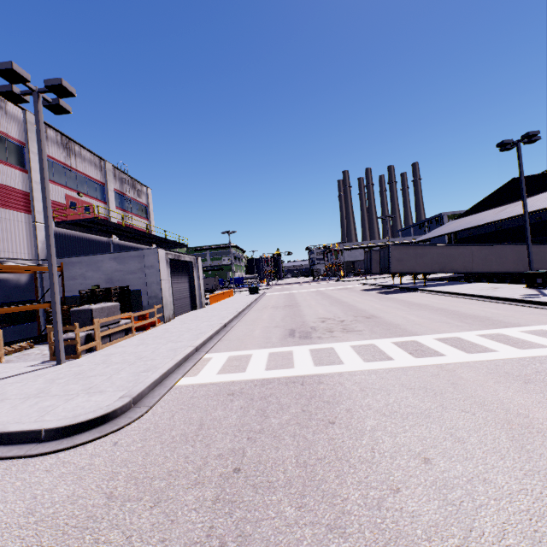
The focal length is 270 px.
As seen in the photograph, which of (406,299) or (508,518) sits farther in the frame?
(406,299)

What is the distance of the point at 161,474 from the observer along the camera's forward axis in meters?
3.87

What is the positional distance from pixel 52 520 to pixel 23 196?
21132 mm

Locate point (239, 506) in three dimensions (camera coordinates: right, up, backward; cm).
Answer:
(-40, -273, -320)

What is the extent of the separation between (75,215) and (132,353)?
56.9 feet

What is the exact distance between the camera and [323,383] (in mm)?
6488

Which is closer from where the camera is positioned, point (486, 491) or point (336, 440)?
point (486, 491)

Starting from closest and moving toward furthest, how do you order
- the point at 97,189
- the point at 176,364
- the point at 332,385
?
the point at 332,385, the point at 176,364, the point at 97,189

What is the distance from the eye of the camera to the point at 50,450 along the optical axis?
4645 mm

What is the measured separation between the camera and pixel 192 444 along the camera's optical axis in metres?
4.54

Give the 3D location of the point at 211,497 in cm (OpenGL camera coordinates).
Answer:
(-76, -277, -337)

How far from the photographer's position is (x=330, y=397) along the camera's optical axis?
571 centimetres

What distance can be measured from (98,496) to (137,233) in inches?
965

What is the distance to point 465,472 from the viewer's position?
11.1ft

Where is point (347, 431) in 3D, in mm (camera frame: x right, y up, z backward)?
(1211, -2583, -4480)

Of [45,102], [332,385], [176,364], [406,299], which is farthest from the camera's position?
[406,299]

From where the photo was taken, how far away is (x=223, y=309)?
22609mm

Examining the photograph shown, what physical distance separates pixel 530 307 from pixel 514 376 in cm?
988

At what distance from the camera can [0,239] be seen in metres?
15.8

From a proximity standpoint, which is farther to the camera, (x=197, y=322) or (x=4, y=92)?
(x=197, y=322)

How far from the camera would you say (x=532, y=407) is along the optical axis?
4652mm

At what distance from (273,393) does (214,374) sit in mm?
2356

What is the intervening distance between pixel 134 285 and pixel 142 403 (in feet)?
44.0
